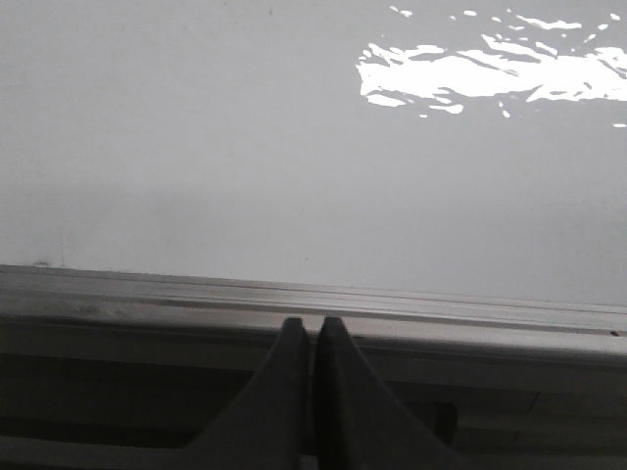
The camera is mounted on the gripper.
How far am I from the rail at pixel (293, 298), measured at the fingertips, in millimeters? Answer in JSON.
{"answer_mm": 70}
